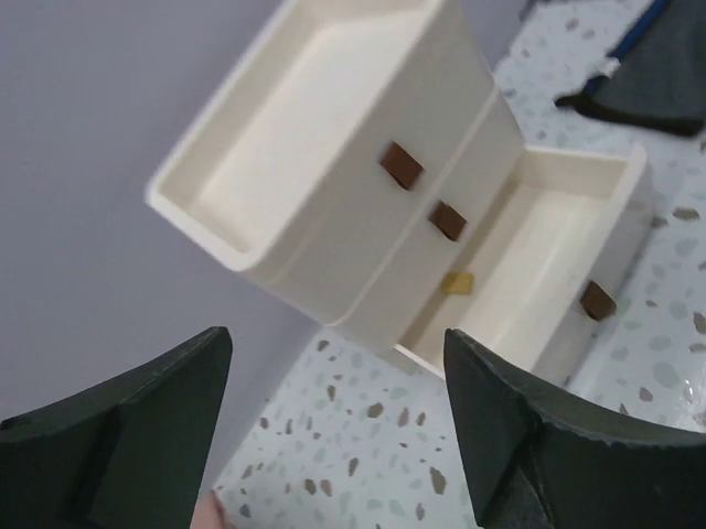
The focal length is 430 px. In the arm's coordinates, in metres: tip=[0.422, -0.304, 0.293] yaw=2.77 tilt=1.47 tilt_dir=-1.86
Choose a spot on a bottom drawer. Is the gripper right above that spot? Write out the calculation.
Bottom drawer: at (567, 223)
Where the gripper would land: (567, 463)
Gap right in the image ≈ 0.058 m
Gap up in the image ≈ 0.225 m
Image right, in the arm's axes = (cos(yaw), sin(yaw)) = (cos(2.77), sin(2.77)) = (-0.932, 0.363)
Image up, in the arm's axes = (-sin(yaw), cos(yaw)) = (-0.363, -0.932)
Move = gap right · image right + gap up · image up = 0.058 · (-0.932, 0.363) + 0.225 · (-0.363, -0.932) = (-0.136, -0.189) m
New position = tip + move = (0.422, -0.304) + (-0.136, -0.189) = (0.286, -0.493) m
Distance to move = √((-0.136)² + (-0.189)²) = 0.233 m
Lined up (within 0.02 m)? 0.233 ≥ 0.02, so no
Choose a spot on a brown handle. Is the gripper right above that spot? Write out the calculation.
Brown handle: at (398, 162)
Where the gripper would land: (567, 463)
Gap right in the image ≈ -0.022 m
Gap up in the image ≈ 0.185 m
Image right, in the arm's axes = (cos(yaw), sin(yaw)) = (cos(2.77), sin(2.77)) = (-0.932, 0.363)
Image up, in the arm's axes = (-sin(yaw), cos(yaw)) = (-0.363, -0.932)
Move = gap right · image right + gap up · image up = -0.022 · (-0.932, 0.363) + 0.185 · (-0.363, -0.932) = (-0.047, -0.180) m
New position = tip + move = (0.422, -0.304) + (-0.047, -0.180) = (0.375, -0.484) m
Distance to move = √((-0.047)² + (-0.180)²) = 0.186 m
Lined up (within 0.02 m)? 0.186 ≥ 0.02, so no
